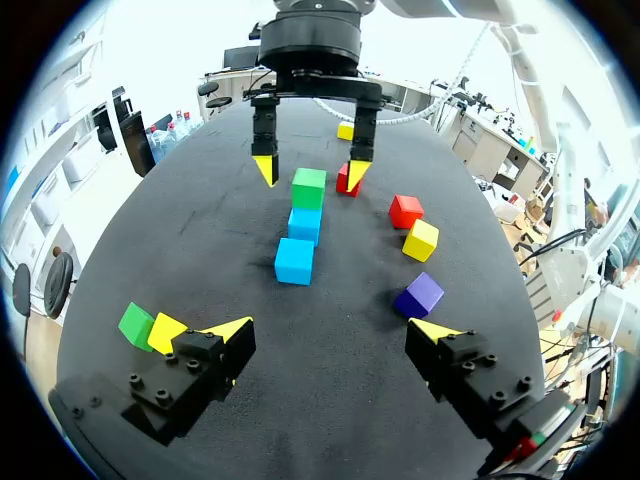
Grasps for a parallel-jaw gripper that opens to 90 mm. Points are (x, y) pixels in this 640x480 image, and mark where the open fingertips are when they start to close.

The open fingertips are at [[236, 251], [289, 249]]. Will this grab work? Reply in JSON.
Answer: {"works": false, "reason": "finger_hits_object"}

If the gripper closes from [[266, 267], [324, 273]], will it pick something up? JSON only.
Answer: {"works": true}

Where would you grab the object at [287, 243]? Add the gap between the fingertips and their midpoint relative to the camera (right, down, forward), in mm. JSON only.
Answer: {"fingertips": [[267, 265], [323, 270]], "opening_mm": 53, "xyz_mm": [-32, 22, 194]}

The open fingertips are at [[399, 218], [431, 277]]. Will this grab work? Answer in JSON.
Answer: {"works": false, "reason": "blocked"}

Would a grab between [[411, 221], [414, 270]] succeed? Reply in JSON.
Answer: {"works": false, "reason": "blocked"}

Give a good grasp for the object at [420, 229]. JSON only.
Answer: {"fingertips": [[397, 235], [436, 254]]}

